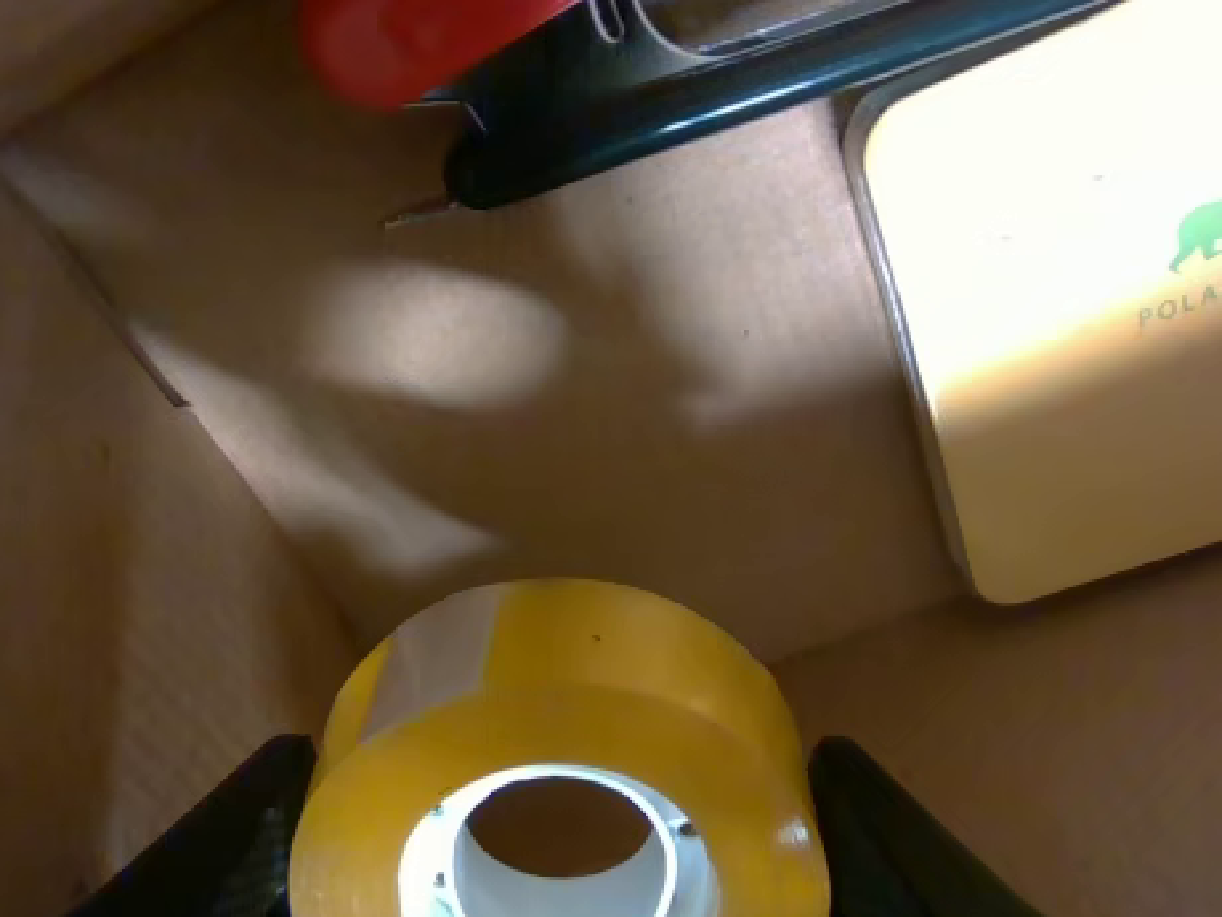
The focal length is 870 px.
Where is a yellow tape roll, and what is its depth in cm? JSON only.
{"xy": [551, 679], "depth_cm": 7.2}
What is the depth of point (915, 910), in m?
0.064
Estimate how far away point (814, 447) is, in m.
0.133
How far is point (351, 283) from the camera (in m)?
0.121
